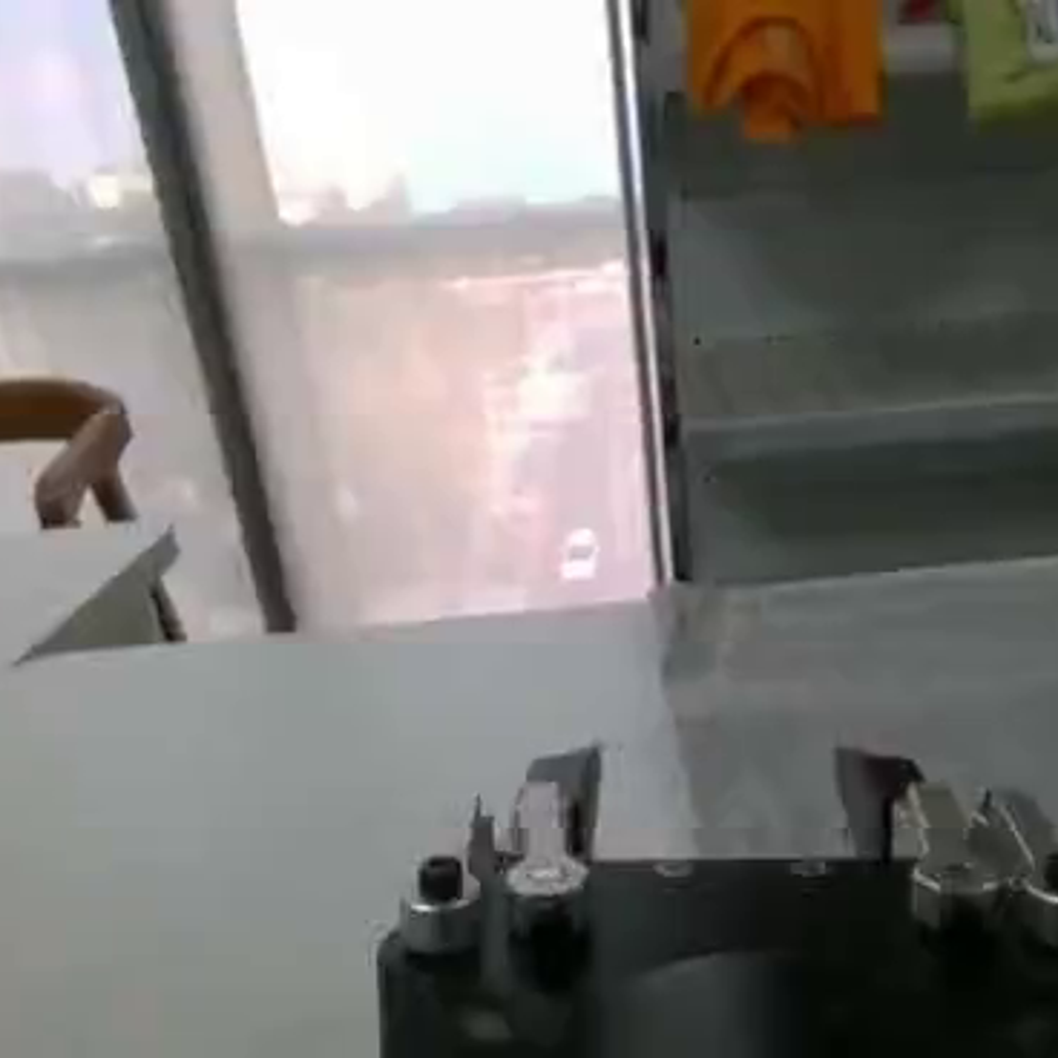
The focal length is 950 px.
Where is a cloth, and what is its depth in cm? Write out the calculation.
Location: (783, 53)
Opposite edges: (688, 71), (881, 71)
Size in the image = 881 − 688 = 193 px
Physical size ≈ 17.9 cm
Depth = focal length × physical size / size in the image = 950 × 17.9 / 193 = 88.1 cm
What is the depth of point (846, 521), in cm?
141.6
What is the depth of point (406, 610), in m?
1.710
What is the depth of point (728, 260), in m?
1.294
